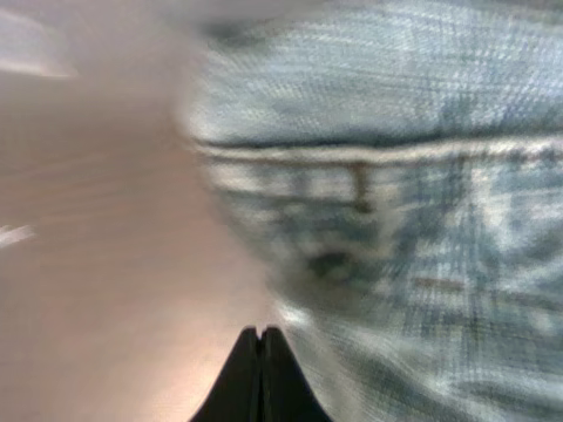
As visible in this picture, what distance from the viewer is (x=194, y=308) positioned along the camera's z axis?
0.199 metres

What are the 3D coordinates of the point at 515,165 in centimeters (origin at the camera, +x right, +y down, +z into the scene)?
(8.2, -1.6, 13.7)

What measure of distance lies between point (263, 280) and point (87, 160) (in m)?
0.110

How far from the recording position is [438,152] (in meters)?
0.143

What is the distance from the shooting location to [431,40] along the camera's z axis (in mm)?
134

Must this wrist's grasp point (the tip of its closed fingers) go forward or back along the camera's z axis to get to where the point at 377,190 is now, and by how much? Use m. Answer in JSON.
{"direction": "forward", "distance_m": 0.058}

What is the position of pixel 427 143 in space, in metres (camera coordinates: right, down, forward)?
(0.054, -0.025, 0.143)

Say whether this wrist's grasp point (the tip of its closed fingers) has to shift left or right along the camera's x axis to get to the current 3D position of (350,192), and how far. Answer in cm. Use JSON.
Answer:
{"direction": "right", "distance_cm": 3.2}

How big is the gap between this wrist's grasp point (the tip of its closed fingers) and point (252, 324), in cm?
9.9

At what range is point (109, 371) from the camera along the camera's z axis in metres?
0.230

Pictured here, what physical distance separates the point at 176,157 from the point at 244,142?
3.7 centimetres

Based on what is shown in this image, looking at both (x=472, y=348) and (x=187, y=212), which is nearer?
(x=472, y=348)

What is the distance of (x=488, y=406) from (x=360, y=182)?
11.3 centimetres

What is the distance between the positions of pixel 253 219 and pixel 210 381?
101 millimetres

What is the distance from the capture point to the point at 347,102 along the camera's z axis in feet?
0.484

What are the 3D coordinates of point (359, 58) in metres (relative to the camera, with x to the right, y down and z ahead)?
(0.029, -0.057, 0.143)

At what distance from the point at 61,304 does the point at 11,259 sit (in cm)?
4.3

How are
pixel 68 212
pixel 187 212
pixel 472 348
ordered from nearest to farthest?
pixel 472 348 → pixel 187 212 → pixel 68 212

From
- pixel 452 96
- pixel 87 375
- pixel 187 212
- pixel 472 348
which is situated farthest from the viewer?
pixel 87 375

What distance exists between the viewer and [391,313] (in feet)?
0.547

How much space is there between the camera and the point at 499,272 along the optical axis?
14.9cm

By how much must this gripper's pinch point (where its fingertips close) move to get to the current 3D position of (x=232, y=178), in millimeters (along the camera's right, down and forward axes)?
(-17, -48, 75)

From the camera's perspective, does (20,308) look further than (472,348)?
Yes

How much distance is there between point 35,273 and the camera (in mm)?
227

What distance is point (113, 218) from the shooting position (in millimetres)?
199

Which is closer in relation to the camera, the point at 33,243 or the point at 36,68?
the point at 36,68

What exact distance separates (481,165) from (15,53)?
22.4 cm
